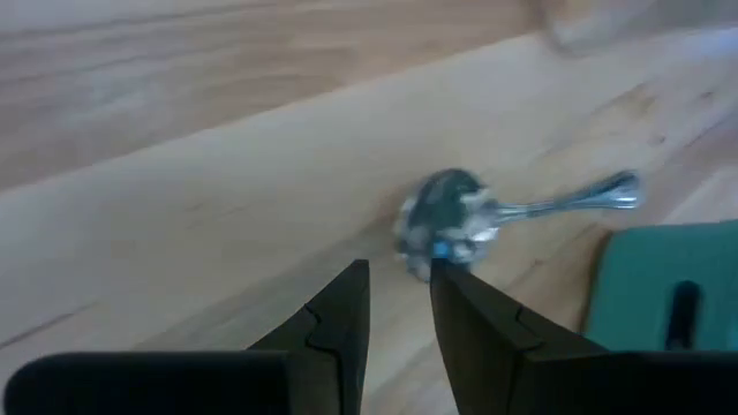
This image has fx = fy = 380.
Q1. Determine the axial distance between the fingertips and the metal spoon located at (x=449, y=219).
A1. 1.3 centimeters

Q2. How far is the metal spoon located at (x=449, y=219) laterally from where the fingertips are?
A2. right by 1.4 centimeters

